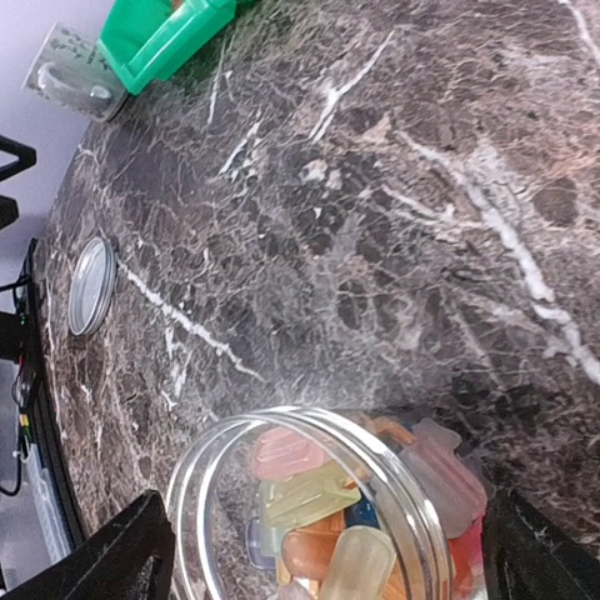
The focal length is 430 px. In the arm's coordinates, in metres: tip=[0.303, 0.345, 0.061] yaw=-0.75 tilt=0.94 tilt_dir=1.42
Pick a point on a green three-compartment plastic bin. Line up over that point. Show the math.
Green three-compartment plastic bin: pixel (135, 28)
Where the gripper would land: (360, 508)
Error right in the image ≈ -0.229 m
Error up in the image ≈ 0.368 m
Image right, in the arm's axes = (cos(yaw), sin(yaw)) = (cos(-0.75), sin(-0.75)) = (0.732, -0.682)
Image up, in the arm's axes = (-sin(yaw), cos(yaw)) = (0.682, 0.732)
Move = error right * image right + error up * image up = -0.229 * (0.732, -0.682) + 0.368 * (0.682, 0.732) = (0.083, 0.426) m
Goal = tip + move = (0.303, 0.345) + (0.083, 0.426) = (0.386, 0.771) m
Distance to move = sqrt(0.083^2 + 0.426^2) = 0.434 m
Already lined up (within 0.02 m)? 0.434 >= 0.02, so no
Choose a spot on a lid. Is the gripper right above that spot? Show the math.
Lid: pixel (94, 275)
Where the gripper would land: (360, 508)
Error right in the image ≈ -0.295 m
Error up in the image ≈ 0.141 m
Image right, in the arm's axes = (cos(yaw), sin(yaw)) = (cos(-0.75), sin(-0.75)) = (0.732, -0.682)
Image up, in the arm's axes = (-sin(yaw), cos(yaw)) = (0.682, 0.732)
Move = error right * image right + error up * image up = -0.295 * (0.732, -0.682) + 0.141 * (0.682, 0.732) = (-0.120, 0.304) m
Goal = tip + move = (0.303, 0.345) + (-0.120, 0.304) = (0.183, 0.649) m
Distance to move = sqrt((-0.120)^2 + 0.304^2) = 0.327 m
Lined up (within 0.02 m)? 0.327 >= 0.02, so no
